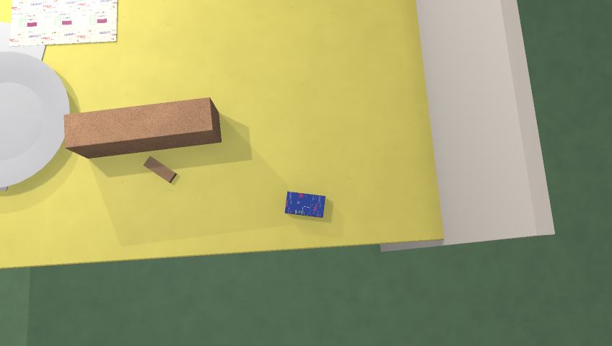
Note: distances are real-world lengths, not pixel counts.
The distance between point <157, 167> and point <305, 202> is 0.282 meters.
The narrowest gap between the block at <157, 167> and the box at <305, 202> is 0.210 meters.
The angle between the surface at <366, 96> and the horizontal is 0 deg.
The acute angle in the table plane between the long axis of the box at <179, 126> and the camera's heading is 83 deg.
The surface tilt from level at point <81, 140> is 0 deg.
